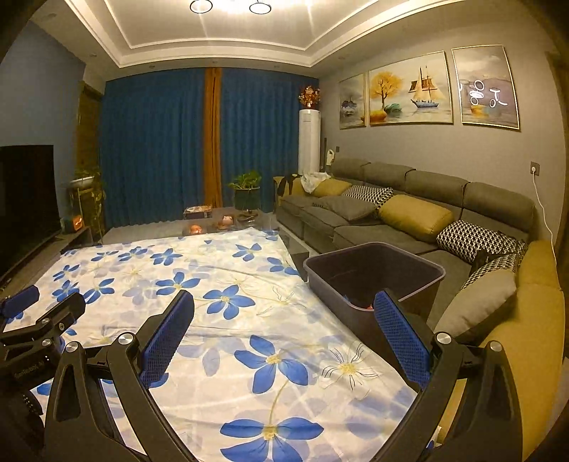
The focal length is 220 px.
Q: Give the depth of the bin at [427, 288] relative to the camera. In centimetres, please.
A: 29.7
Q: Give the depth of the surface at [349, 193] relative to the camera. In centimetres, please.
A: 223.6
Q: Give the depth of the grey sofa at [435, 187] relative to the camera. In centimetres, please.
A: 147.8
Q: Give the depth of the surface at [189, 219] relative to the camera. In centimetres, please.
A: 173.0
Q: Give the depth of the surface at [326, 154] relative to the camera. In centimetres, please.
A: 332.5
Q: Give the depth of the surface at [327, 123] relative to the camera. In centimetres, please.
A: 320.1
